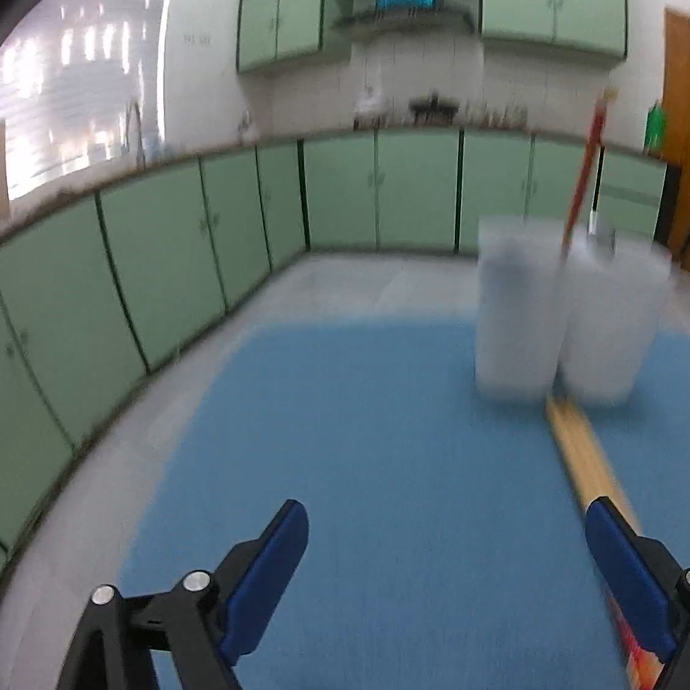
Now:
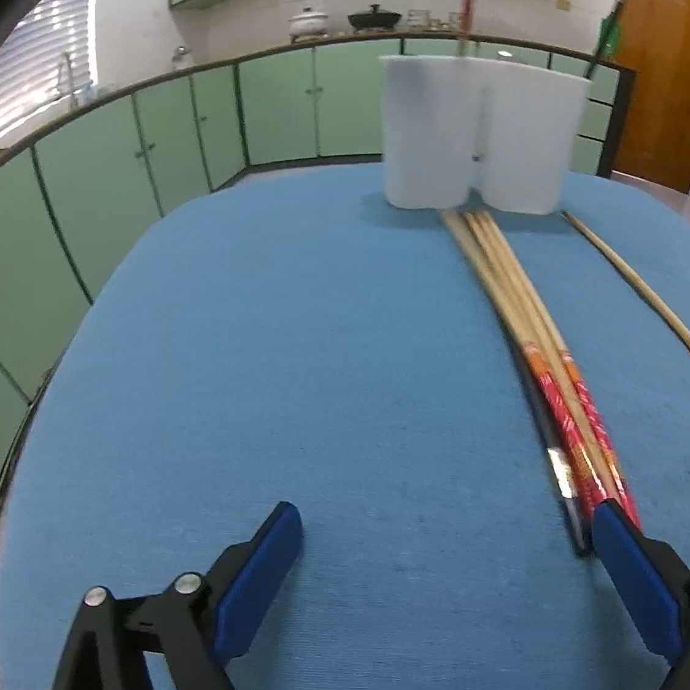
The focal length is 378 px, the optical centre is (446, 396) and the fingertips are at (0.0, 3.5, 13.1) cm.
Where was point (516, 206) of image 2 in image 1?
[597, 389]
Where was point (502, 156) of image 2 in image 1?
[589, 347]
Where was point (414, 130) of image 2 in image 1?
[509, 320]
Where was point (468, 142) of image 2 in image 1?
[560, 334]
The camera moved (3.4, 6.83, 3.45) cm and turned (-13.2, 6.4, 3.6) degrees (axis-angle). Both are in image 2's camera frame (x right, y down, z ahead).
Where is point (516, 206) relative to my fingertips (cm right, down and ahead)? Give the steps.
Same point in image 1: (597, 389)
Lens distortion: too large to triangulate
Depth: about 26.8 cm
Right of the camera: about 5.5 cm
Down from the camera: about -15.0 cm
Offset = (right, down, depth) - fingertips = (5.5, -15.0, 26.8) - (0.0, 3.5, 13.1) = (5.5, -18.5, 13.7) cm
If I closed now, would that point be between the fingertips? no
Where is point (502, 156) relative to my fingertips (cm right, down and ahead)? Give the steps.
Same point in image 1: (589, 347)
Lens distortion: too large to triangulate
Depth: about 23.4 cm
Right of the camera: about 4.1 cm
Down from the camera: about -17.5 cm
Offset = (right, down, depth) - fingertips = (4.1, -17.5, 23.4) - (0.0, 3.5, 13.1) = (4.1, -21.0, 10.3) cm
If I closed now, would that point be between the fingertips? no
